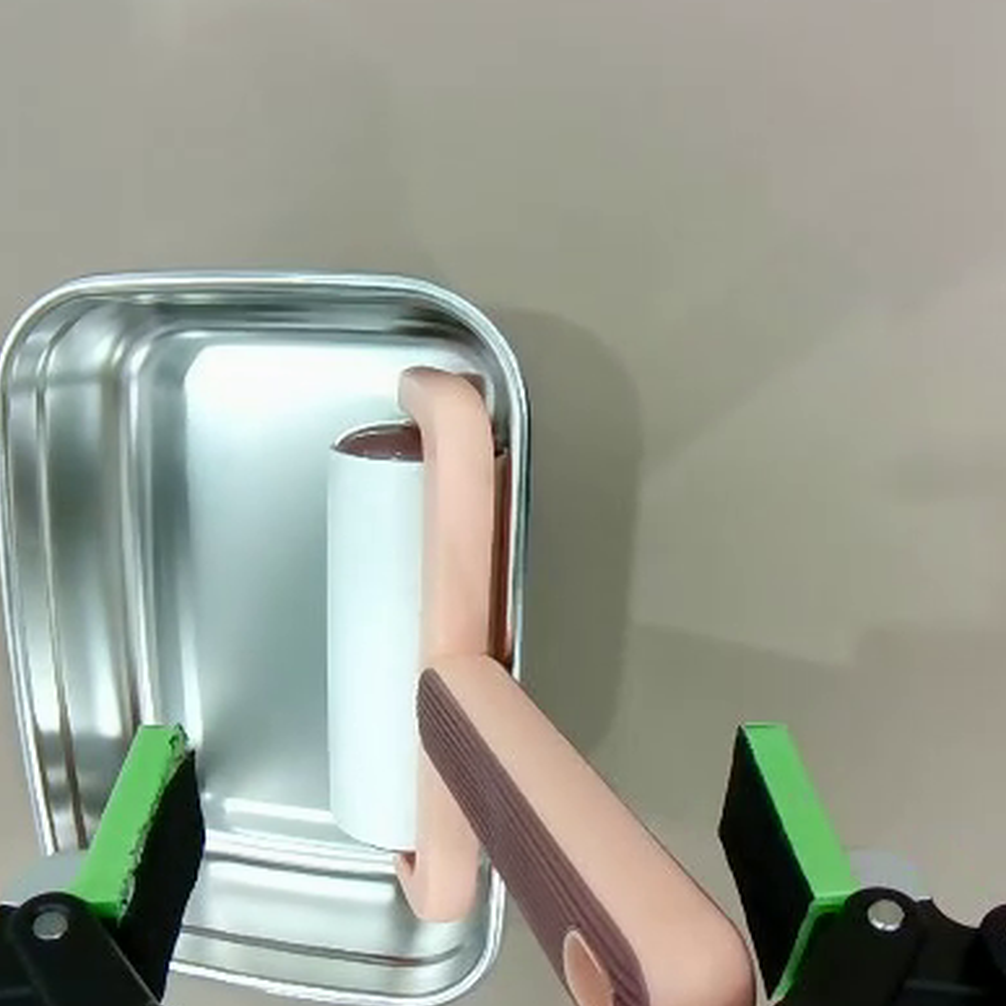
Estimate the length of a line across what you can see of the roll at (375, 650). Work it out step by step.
Real size ≈ 10.0 cm
Opposite edges: (375, 427), (375, 846)
Size in the image = 846 − 427 = 419 px
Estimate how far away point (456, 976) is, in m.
0.22
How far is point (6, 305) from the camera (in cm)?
25.9
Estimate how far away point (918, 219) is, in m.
0.22
